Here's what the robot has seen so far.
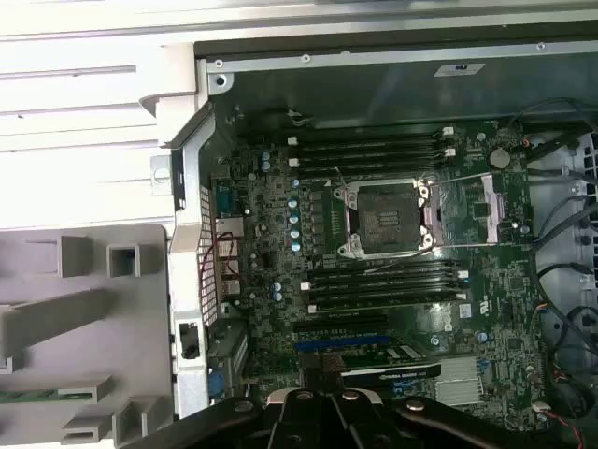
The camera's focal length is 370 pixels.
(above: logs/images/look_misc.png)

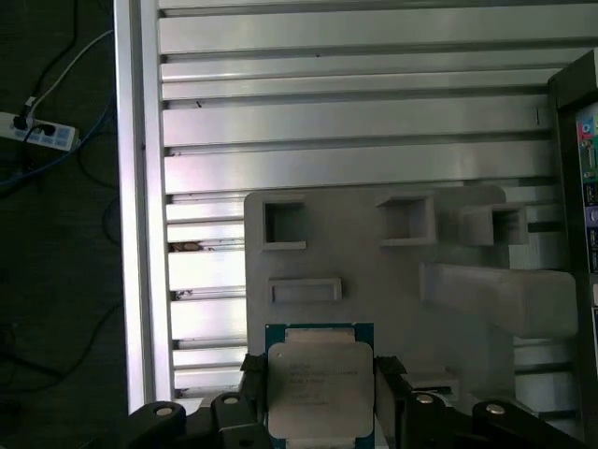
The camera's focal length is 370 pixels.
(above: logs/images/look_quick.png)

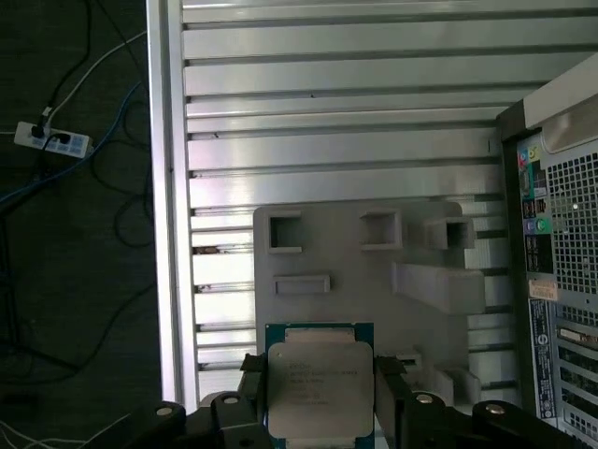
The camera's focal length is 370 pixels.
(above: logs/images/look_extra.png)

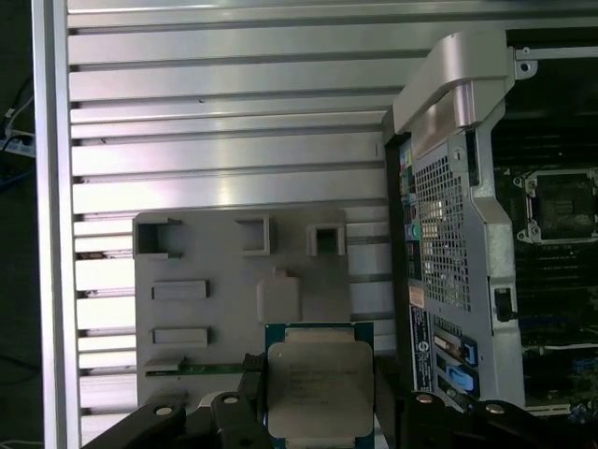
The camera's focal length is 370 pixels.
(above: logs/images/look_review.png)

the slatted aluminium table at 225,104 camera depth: 39.1 cm.
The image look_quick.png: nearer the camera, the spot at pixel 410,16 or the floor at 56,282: The spot at pixel 410,16.
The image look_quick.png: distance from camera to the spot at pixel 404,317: 30.0 cm.
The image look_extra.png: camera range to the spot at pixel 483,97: 39.7 cm.
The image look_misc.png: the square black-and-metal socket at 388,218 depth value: 35.8 cm.
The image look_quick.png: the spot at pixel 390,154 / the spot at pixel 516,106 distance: 12.0 cm.
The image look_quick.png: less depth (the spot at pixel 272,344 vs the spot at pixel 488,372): The spot at pixel 272,344.
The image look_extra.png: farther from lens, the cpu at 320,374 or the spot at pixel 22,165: The spot at pixel 22,165.
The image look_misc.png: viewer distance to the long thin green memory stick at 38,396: 34.3 cm.
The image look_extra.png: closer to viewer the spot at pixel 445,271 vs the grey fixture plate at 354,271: The spot at pixel 445,271.
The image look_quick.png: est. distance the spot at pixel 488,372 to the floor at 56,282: 119.3 cm.
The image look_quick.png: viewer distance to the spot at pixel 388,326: 30.0 cm.
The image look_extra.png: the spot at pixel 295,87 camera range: 39.1 cm.
